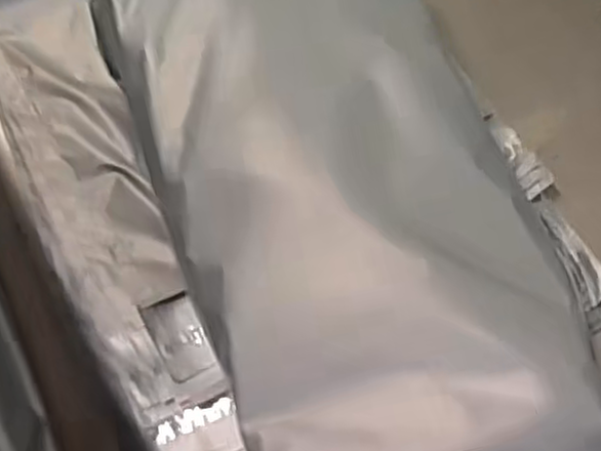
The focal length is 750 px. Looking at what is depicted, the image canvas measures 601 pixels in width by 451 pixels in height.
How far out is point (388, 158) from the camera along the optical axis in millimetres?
523

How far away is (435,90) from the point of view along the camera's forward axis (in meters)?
0.550

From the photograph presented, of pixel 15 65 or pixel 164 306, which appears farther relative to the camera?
pixel 15 65

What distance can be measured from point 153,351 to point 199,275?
125 millimetres

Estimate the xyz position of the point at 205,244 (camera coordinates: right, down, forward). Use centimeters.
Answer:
(-6.2, 1.4, 54.0)

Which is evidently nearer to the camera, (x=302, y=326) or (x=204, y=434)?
(x=302, y=326)

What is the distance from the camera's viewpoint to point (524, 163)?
623 mm

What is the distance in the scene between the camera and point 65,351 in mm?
707

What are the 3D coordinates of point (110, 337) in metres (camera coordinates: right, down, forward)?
(-0.150, 0.093, 0.647)

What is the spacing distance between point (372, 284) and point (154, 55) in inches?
10.37

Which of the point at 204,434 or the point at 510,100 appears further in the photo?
the point at 510,100

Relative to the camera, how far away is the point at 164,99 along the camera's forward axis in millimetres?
600

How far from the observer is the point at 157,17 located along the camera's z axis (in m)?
0.635

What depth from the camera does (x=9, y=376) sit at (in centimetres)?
59.0

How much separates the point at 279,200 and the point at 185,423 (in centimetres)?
20.3

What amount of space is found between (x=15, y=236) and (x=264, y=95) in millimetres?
314

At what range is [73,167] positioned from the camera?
722 millimetres

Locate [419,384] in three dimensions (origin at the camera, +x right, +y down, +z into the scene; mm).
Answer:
(73, 98, 452)

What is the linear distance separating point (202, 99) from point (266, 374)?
0.216m

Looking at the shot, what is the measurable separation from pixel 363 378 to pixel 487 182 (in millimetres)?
160

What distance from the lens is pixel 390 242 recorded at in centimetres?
49.3

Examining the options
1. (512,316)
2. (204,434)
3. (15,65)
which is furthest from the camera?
(15,65)

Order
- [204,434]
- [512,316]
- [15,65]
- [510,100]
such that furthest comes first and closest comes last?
[15,65]
[510,100]
[204,434]
[512,316]
